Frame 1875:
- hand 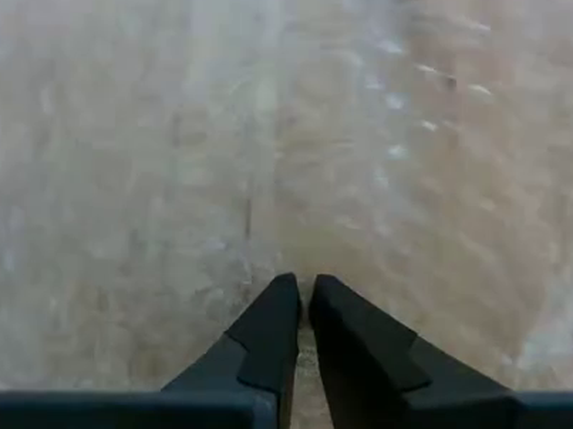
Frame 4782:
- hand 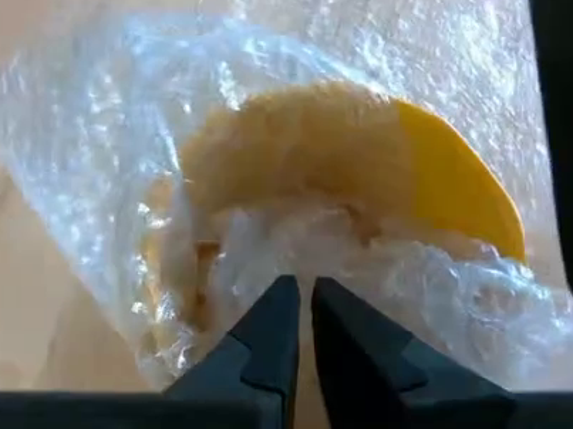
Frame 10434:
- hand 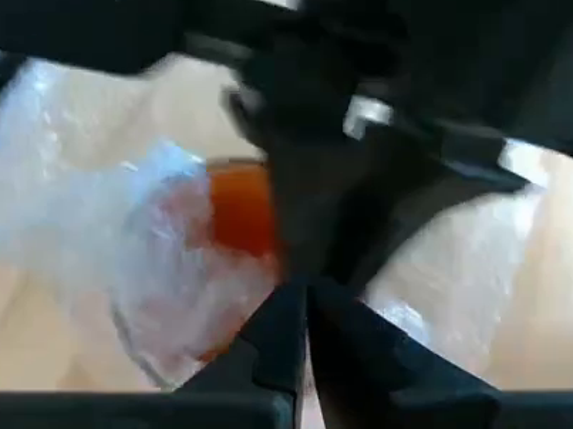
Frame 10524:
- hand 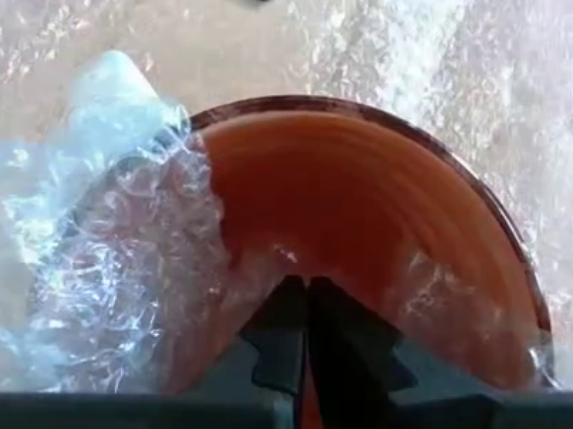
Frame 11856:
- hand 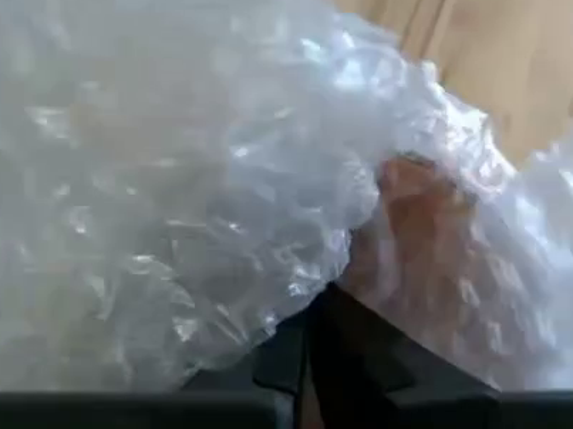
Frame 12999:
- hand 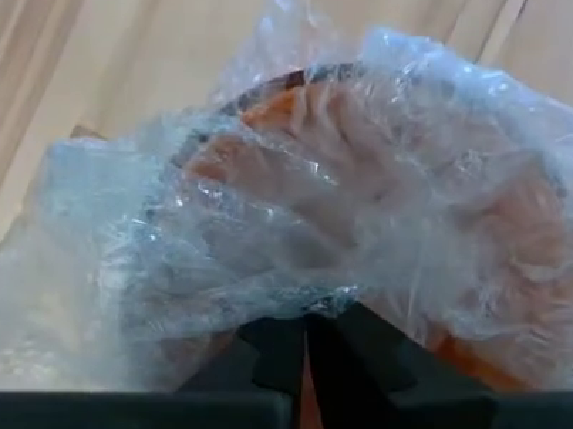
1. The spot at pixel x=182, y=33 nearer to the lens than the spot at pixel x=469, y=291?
no
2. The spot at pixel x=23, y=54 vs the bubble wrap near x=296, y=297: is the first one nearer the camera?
no
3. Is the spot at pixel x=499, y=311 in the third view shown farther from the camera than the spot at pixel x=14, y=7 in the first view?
yes
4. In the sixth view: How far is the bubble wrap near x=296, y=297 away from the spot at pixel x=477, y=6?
approximately 12.3 centimeters
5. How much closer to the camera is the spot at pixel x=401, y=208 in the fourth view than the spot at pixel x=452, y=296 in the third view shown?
10.8 centimeters
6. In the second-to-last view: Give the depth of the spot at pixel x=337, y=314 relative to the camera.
approximately 8.3 centimeters
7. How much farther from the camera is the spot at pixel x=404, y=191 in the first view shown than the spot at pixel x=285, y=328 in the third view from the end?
3.4 centimeters
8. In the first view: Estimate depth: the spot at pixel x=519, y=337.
approximately 10.7 centimeters
